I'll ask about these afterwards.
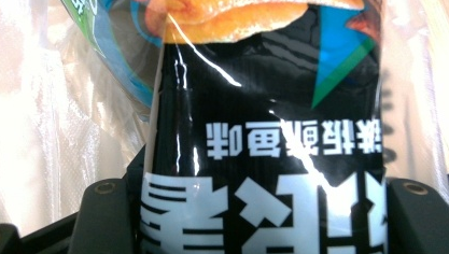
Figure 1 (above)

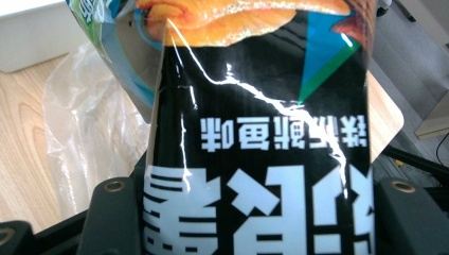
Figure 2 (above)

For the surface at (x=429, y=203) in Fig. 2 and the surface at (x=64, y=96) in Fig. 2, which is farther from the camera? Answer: The surface at (x=64, y=96) in Fig. 2.
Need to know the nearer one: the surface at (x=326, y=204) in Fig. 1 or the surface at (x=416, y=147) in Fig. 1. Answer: The surface at (x=326, y=204) in Fig. 1.
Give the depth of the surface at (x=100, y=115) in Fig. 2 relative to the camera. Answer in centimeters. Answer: About 23 centimeters.
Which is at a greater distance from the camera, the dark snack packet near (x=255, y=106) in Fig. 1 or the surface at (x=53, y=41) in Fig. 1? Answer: The surface at (x=53, y=41) in Fig. 1.
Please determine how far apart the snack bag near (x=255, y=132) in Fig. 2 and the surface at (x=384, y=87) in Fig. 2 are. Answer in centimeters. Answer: About 162 centimeters.
